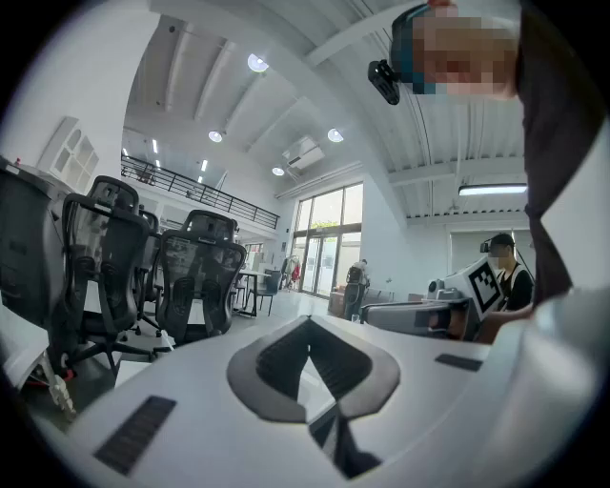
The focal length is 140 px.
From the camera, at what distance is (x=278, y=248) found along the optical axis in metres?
6.653

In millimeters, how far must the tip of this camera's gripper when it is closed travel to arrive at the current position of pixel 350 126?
1681

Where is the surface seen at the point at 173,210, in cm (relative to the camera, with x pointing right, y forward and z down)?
(-488.7, 415.8, -131.7)

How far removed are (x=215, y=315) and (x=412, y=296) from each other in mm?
3703

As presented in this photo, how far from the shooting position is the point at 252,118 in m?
3.912

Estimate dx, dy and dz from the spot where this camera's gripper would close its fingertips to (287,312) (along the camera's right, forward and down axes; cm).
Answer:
(-38.3, 272.1, 134.6)

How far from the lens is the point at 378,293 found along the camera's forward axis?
9.872 feet

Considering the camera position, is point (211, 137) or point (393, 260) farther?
point (211, 137)

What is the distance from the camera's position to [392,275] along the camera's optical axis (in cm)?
317.7

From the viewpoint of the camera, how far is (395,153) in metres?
1.586

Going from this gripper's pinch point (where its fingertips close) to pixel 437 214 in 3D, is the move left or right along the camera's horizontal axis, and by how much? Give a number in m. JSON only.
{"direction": "right", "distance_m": 3.235}

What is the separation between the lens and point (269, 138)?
4.629 meters

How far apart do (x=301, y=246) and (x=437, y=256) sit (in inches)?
187.10

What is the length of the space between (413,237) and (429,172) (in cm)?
200.2

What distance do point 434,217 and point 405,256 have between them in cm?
122.6

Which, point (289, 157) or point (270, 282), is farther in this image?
point (289, 157)

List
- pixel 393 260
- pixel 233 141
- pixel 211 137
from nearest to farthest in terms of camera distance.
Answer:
pixel 393 260, pixel 211 137, pixel 233 141

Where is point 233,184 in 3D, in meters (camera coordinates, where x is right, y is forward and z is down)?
(-3.051, 5.425, -2.585)

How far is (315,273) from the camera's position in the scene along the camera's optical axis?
5.315 metres

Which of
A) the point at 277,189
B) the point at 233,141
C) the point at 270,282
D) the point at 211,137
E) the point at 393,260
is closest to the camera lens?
the point at 270,282

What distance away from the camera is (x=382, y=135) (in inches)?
54.02

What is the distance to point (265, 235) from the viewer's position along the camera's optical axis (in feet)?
21.992

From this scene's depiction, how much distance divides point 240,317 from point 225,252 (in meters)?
1.743

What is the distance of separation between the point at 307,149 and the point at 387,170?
381.0 centimetres

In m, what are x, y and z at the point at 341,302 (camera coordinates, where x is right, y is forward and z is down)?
(0.887, 3.308, 1.398)

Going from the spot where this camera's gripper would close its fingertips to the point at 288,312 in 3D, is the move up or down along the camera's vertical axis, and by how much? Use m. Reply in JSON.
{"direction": "down", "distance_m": 1.351}

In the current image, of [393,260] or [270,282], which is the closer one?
[270,282]
